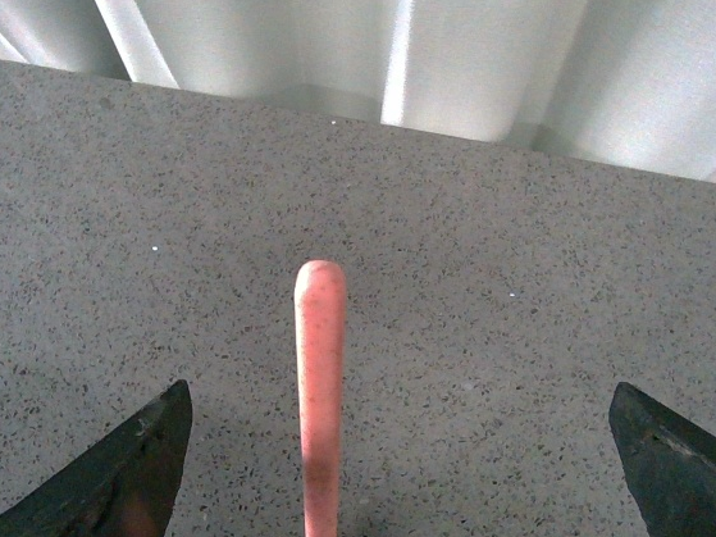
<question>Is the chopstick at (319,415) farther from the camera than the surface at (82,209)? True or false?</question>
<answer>false</answer>
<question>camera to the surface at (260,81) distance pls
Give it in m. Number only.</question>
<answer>0.386</answer>
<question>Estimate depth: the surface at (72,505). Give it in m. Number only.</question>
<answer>0.064</answer>
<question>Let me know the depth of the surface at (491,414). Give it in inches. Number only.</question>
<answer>10.6</answer>
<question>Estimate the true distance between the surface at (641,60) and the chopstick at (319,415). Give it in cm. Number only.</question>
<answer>31.2</answer>
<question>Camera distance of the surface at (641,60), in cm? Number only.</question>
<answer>30.1</answer>
